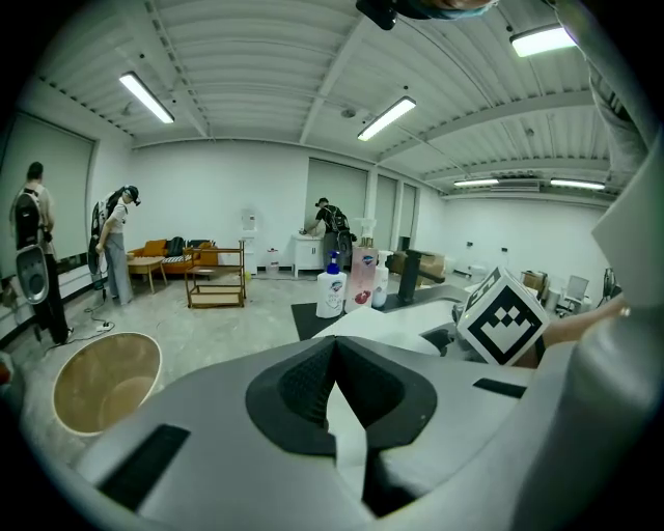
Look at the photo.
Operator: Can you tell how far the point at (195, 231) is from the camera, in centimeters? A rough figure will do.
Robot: 253 centimeters
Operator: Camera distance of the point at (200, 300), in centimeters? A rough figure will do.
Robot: 155 centimeters
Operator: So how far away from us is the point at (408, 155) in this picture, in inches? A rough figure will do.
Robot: 122 inches
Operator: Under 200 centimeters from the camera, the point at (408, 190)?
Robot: no
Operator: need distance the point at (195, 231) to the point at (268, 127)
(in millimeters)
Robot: 2496 millimeters
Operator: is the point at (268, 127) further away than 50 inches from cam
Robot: yes
